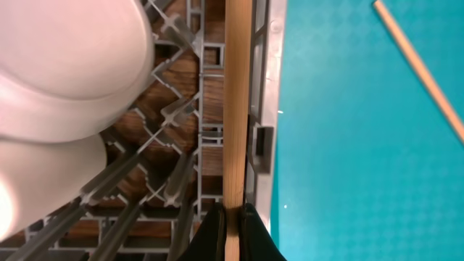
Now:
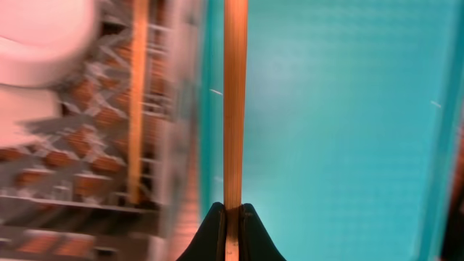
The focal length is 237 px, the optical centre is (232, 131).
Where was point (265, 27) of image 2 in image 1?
[337, 29]
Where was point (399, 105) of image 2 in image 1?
out of view
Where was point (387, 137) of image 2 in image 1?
out of view
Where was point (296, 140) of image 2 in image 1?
[374, 156]
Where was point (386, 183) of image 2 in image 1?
out of view
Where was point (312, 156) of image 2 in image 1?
[392, 172]
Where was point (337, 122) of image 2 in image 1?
[421, 132]
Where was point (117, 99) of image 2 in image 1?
[168, 131]
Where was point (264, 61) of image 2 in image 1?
[336, 70]
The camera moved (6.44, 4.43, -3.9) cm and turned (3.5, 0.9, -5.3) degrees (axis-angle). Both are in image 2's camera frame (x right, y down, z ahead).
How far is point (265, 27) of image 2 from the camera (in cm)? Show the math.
Match in image 1: (337, 29)
Lens distortion: small
Corrected for the turn = (337, 29) rotated by (-3.5, -0.9, 5.3) degrees = (338, 56)
Shift in x = 338 - 265 = 73 px
Pixels from centre = 338 - 232 = 106 px
Depth = (focal length * move right - pixels from centre * move ahead) / shift = (237 * 6.44 - 106 * (-3.9)) / 73 = (1526.28 - (-413.4)) / 73 = 1939.68 / 73 = 26.6 cm
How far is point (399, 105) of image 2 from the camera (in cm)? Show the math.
Match in image 1: out of view, so can't triangulate
Depth ≈ 28.3 cm
